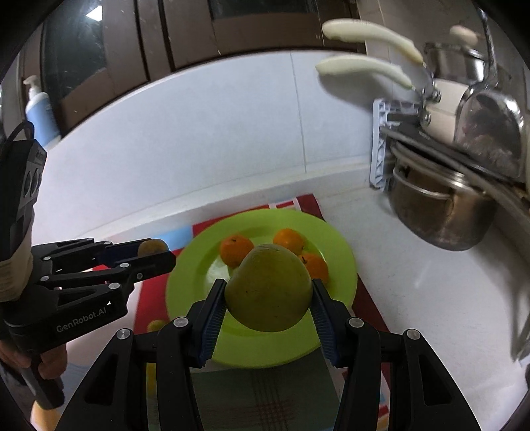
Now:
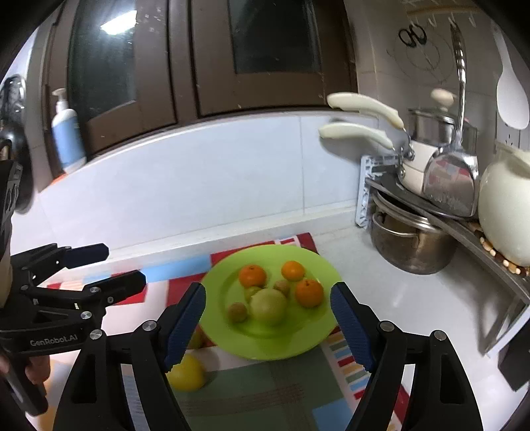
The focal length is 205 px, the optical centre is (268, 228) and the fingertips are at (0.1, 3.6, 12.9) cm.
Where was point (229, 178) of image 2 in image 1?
[208, 131]
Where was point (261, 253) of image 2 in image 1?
[252, 220]
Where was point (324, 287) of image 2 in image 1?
[328, 264]
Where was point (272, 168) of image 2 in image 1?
[260, 115]
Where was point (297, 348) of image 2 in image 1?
[291, 352]
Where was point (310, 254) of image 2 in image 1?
[313, 220]
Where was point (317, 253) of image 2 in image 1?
[323, 219]
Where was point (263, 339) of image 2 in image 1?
[245, 339]
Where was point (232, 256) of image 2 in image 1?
[215, 225]
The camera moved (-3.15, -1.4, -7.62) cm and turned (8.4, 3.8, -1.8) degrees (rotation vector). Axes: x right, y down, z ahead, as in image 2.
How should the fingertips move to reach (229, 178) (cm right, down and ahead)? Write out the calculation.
Same point in image 1: (208, 131)
Lens distortion: too large to triangulate
Estimated depth ≈ 34.4 cm
Right of the camera ≈ -6.7 cm
Down from the camera ≈ -8.7 cm
From the fingertips = (right, down, depth) - fingertips = (-6.7, -8.7, 34.4) - (0.1, 3.6, 12.9) = (-6.8, -12.3, 21.5) cm
Between the fingers? no
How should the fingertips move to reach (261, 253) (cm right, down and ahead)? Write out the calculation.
Same point in image 1: (252, 220)
Lens distortion: small
With the camera's turn undone = (252, 220) rotated by (-8.4, -3.8, 1.8) degrees = (238, 249)
Parallax in x = 238 - 261 = -23 px
Pixels from centre = 238 - 268 = -30 px
Depth = (focal length * move right - pixels from centre * move ahead) / parallax = (205 * (-3.15) - (-30) * (-7.62)) / (-23) = (-645.75 - 228.6) / (-23) = -874.35 / (-23) = 38.0 cm
Right of the camera = (x - centre x) * depth / focal length = (261 - 268) * 38.0 / 205 = -1.3 cm
Down from the camera = (y - centre y) * depth / focal length = (253 - 228) * 38.0 / 205 = 4.6 cm
From the fingertips = (right, down, depth) - fingertips = (-1.3, 4.6, 38.0) - (0.1, 3.6, 12.9) = (-1.4, 1.0, 25.1) cm
Between the fingers? no
